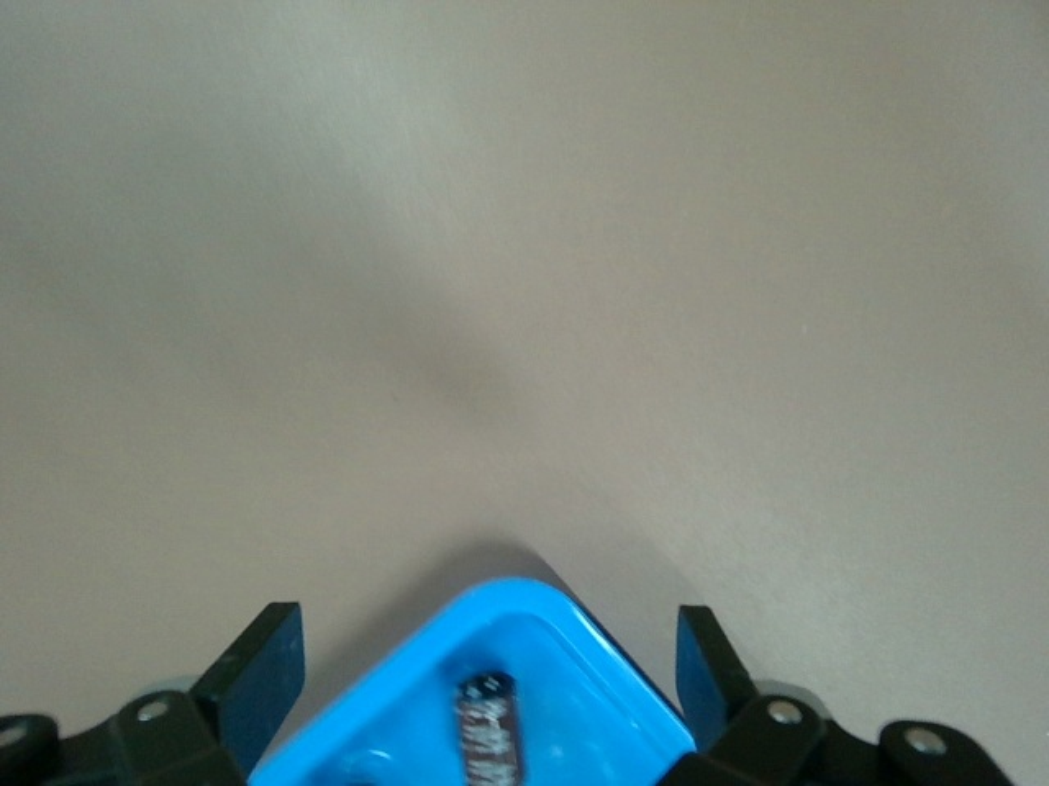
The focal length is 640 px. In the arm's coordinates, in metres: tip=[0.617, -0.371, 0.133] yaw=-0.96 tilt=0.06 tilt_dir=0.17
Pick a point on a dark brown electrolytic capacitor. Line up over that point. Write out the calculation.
Dark brown electrolytic capacitor: at (485, 703)
Going straight down, the gripper lands at: (501, 520)
Offset right in the image ≈ -0.008 m
Offset up in the image ≈ -0.067 m
Image right, in the arm's axes = (cos(yaw), sin(yaw)) = (cos(-0.96), sin(-0.96)) = (0.574, -0.819)
Image up, in the arm's axes = (-sin(yaw), cos(yaw)) = (0.819, 0.574)
Move = offset right · image right + offset up · image up = -0.008 · (0.574, -0.819) + (-0.067) · (0.819, 0.574) = (-0.059, -0.032) m
Target = tip + move = (0.617, -0.371) + (-0.059, -0.032) = (0.558, -0.403) m
Distance to move = √((-0.059)² + (-0.032)²) = 0.067 m
Lined up before the move (within 0.02 m)? 0.067 ≥ 0.02, so no
